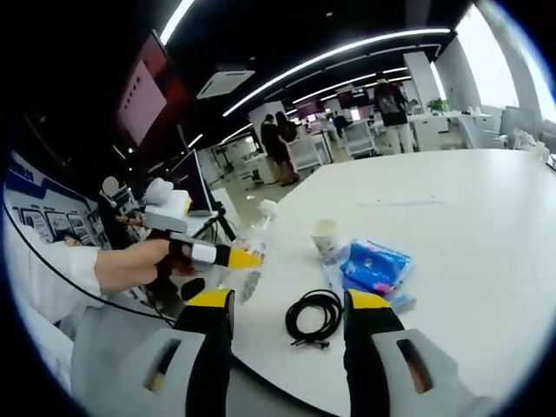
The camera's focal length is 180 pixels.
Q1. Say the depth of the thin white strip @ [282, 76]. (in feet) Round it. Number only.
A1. 12

